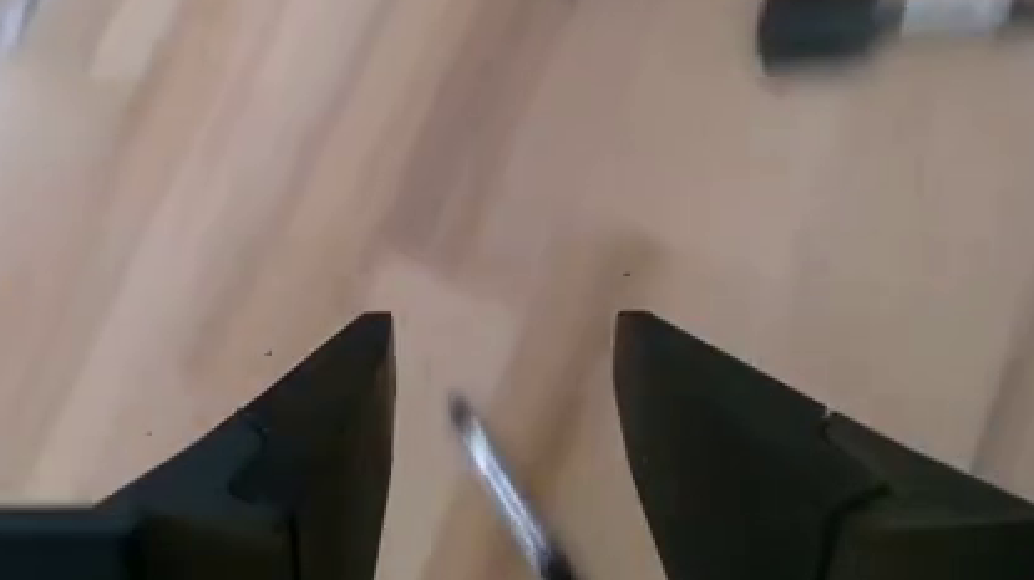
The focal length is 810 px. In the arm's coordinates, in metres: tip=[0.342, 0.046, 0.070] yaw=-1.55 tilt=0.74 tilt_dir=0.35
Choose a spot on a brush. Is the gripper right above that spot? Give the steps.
Brush: pixel (521, 521)
Going straight down, the gripper lands at: (585, 415)
Error right in the image ≈ -0.015 m
Error up in the image ≈ -0.023 m
Image right, in the arm's axes = (cos(yaw), sin(yaw)) = (cos(-1.55), sin(-1.55)) = (0.021, -1.000)
Image up, in the arm's axes = (-sin(yaw), cos(yaw)) = (1.000, 0.021)
Move = error right × image right + error up × image up = -0.015 × (0.021, -1.000) + (-0.023) × (1.000, 0.021) = (-0.023, 0.015) m
Target = tip + move = (0.342, 0.046) + (-0.023, 0.015) = (0.319, 0.061) m
Distance to move = √((-0.023)² + 0.015²) = 0.027 m
Lined up (within 0.02 m)? 0.027 ≥ 0.02, so no
